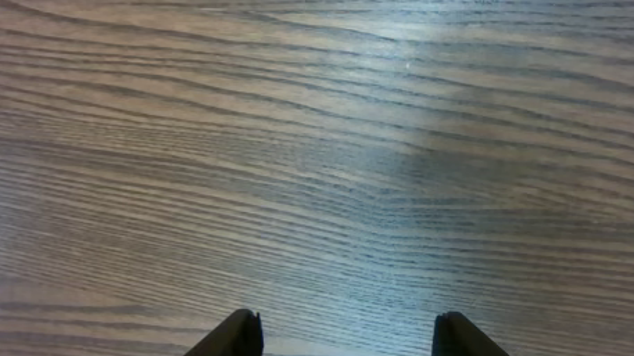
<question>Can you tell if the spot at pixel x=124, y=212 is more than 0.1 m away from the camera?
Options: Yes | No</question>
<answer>Yes</answer>
